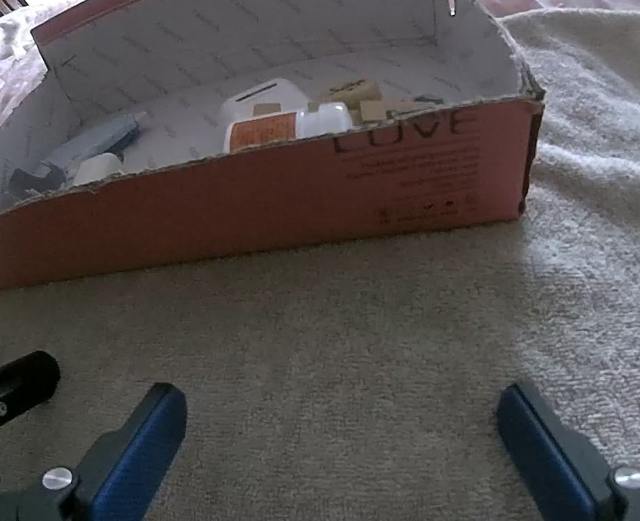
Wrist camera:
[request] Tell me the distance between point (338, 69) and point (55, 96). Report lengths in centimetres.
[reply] Around 20.8 centimetres
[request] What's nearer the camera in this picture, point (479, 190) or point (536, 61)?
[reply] Point (479, 190)
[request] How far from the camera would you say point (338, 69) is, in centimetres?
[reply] Around 24.5 centimetres
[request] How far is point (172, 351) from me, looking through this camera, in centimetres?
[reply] Around 14.4 centimetres
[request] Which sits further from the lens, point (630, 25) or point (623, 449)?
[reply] Point (630, 25)
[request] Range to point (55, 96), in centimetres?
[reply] Around 26.1 centimetres
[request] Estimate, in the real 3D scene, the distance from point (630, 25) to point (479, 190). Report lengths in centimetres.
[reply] Around 23.8 centimetres
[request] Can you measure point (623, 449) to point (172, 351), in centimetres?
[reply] Around 14.8 centimetres
